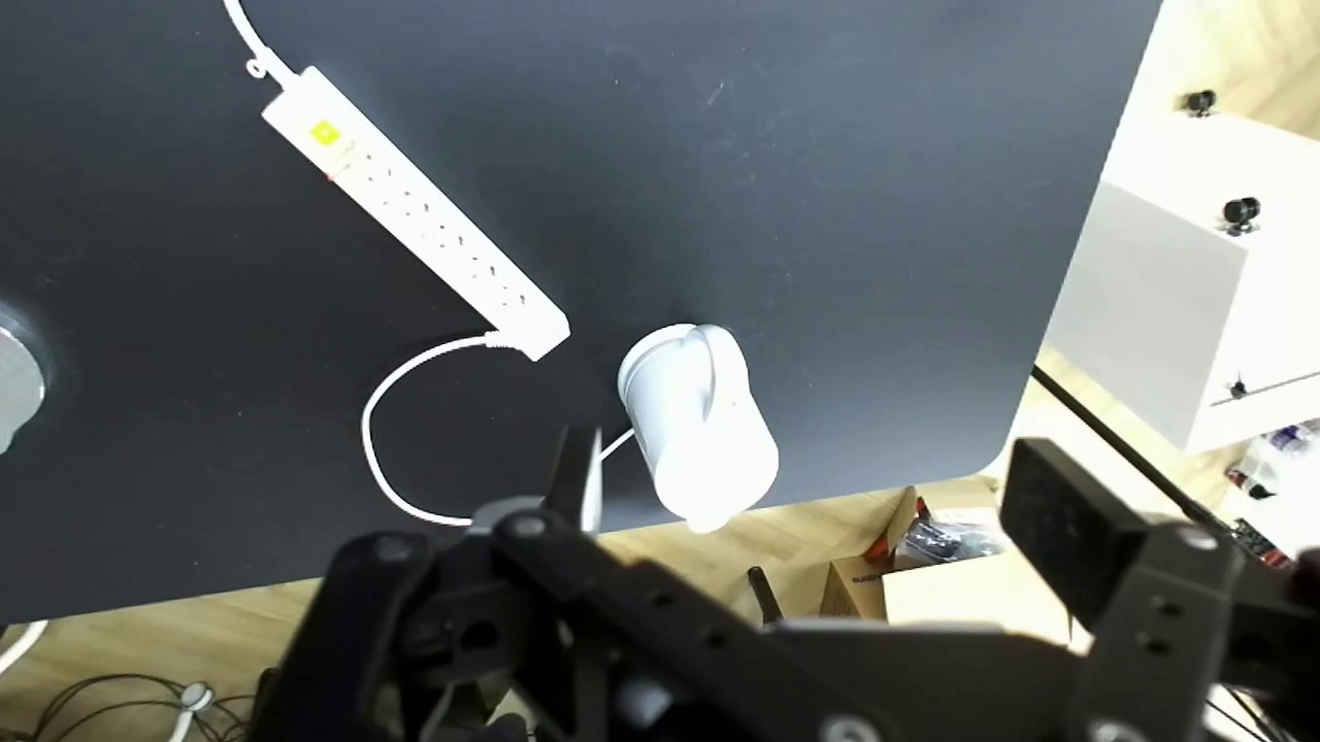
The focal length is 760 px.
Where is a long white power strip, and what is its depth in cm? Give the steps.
Location: (318, 120)
Endpoints: (361, 205), (406, 157)
Span in pixels = sqrt((406 - 361)**2 + (205 - 157)**2) = 66 px
Physical span ~ 5.9 cm
Depth = focal length * physical span / span in pixels = 760 * 5.9 / 66 = 67.9 cm
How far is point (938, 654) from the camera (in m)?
0.092
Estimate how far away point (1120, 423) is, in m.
2.320
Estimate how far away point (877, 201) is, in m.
0.804
